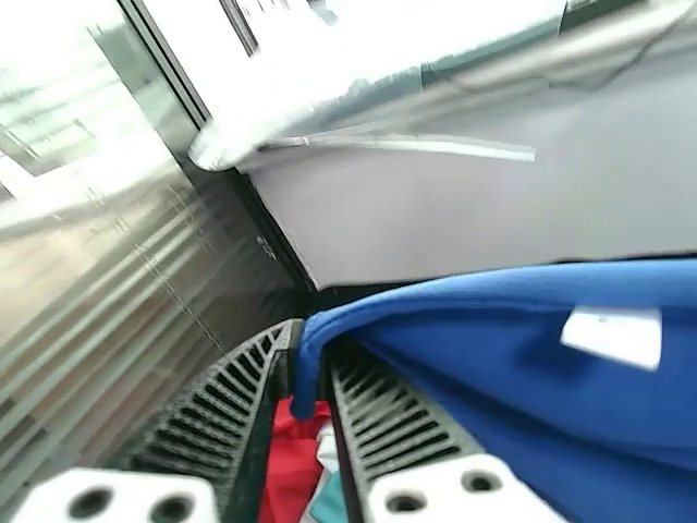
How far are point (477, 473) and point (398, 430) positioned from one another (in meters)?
0.016

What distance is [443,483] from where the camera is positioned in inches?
2.94

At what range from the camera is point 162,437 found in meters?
0.087

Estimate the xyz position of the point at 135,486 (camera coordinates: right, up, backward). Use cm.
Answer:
(-2.9, -3.3, -7.1)

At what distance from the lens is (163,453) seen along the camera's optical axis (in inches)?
3.29

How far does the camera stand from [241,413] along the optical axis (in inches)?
3.78

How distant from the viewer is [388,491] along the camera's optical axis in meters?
0.074

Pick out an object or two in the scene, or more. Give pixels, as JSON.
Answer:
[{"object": "blue shirt", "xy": [523, 371]}]

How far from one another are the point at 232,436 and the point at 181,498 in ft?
0.064

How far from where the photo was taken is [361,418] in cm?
9.3

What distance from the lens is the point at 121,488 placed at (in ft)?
0.231

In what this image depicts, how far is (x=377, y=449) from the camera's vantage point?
0.085 metres

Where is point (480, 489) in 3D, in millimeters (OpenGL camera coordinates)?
(22, -36, -77)
